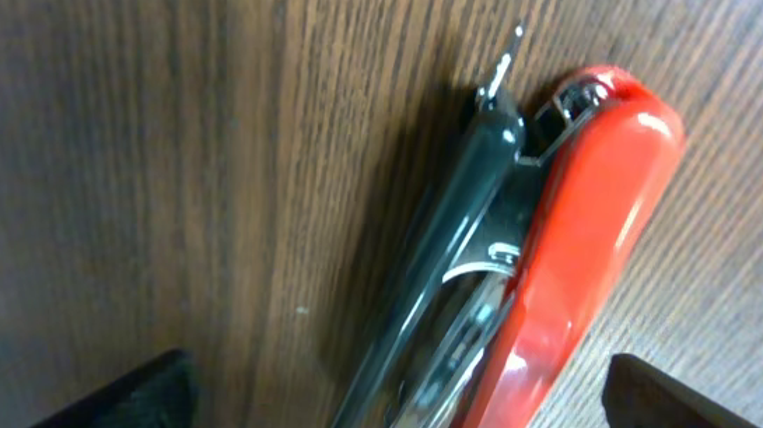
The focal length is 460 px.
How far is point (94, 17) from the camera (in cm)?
7.9
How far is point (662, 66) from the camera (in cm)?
7.7
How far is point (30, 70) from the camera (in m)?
0.085
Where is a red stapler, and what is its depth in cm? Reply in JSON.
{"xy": [532, 223], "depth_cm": 7.4}
